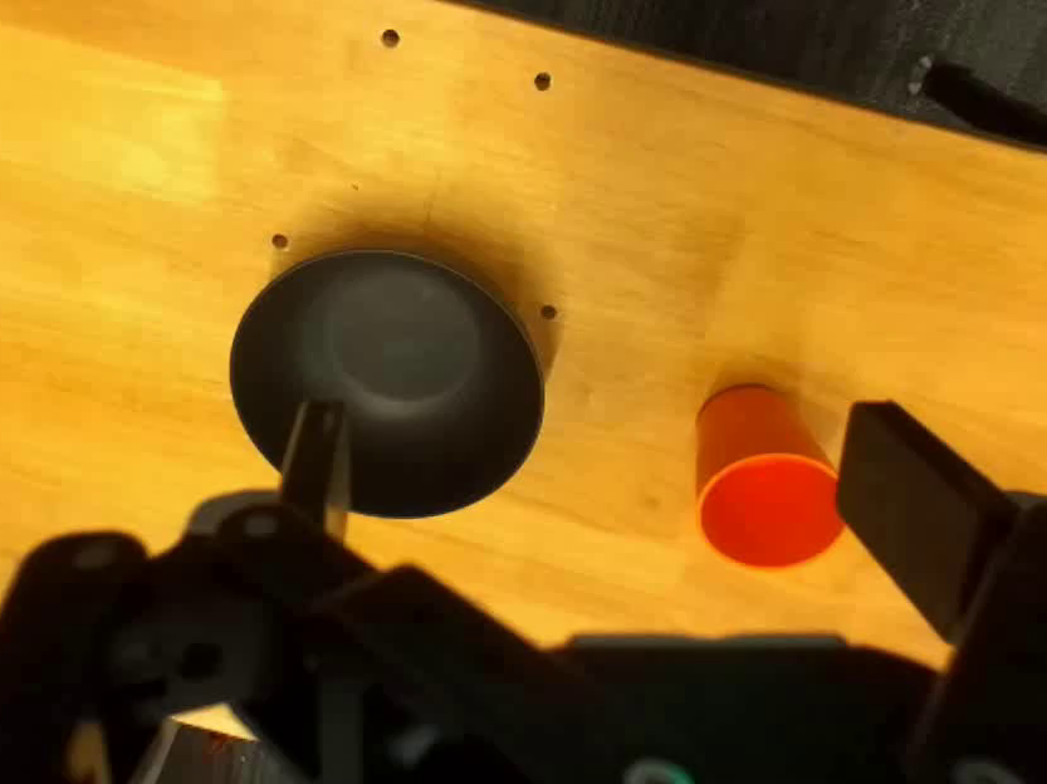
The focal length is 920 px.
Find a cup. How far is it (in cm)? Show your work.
Pixel: (767, 478)
Opposite edges: (769, 388), (769, 567)
Apparent size = 567 - 388 = 179 px
Real size ≈ 9.9 cm
Distance = focal length × real size / apparent size = 920 × 9.9 / 179 = 50.9 cm
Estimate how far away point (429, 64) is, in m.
0.47
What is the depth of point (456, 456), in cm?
56.0
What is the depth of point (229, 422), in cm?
60.6
